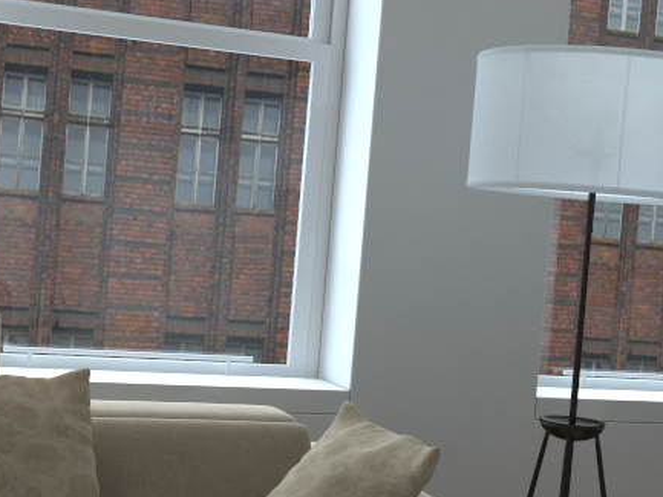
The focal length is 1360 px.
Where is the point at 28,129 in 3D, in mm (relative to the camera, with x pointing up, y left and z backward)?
(387, 982, -4438)

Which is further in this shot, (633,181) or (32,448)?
(633,181)

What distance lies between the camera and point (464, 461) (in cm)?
464

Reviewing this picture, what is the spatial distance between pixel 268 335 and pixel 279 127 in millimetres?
725

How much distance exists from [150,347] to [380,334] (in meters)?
0.78

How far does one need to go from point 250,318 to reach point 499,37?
50.9 inches

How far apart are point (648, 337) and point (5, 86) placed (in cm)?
258

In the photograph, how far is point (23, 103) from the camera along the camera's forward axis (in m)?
4.43

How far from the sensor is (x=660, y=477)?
491cm

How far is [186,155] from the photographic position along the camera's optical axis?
4.61 m

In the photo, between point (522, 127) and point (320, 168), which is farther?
point (320, 168)

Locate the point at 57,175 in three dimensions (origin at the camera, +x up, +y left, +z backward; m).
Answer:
(0.24, 0.90, -4.47)

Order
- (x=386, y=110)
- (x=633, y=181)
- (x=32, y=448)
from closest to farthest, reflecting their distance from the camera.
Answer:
(x=32, y=448) → (x=633, y=181) → (x=386, y=110)

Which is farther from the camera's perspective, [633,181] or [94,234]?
[94,234]

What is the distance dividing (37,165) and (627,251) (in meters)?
2.24

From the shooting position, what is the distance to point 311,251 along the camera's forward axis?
4.77 m

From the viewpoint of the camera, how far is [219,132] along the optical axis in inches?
183

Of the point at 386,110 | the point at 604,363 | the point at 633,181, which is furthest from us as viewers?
the point at 604,363

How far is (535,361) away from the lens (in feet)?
15.5

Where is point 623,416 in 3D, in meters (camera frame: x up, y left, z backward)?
(-0.61, -1.05, -4.85)

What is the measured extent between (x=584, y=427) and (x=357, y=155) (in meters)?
1.35

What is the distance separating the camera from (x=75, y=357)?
14.8ft

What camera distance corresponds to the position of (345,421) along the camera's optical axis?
11.2ft
